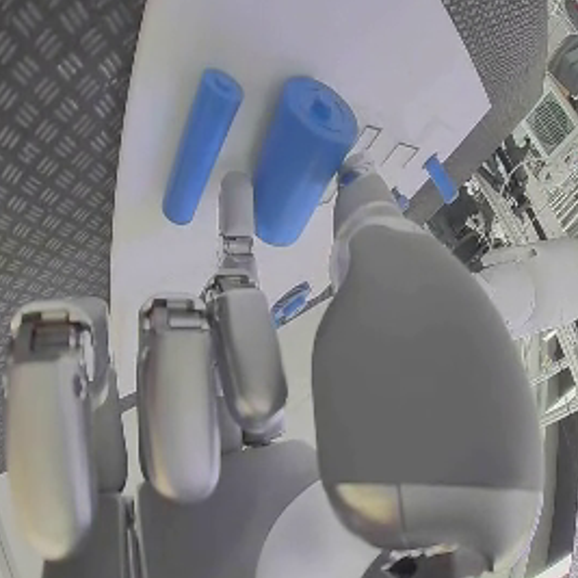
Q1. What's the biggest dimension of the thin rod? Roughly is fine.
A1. 5 cm

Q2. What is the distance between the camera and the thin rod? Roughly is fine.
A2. 9 cm

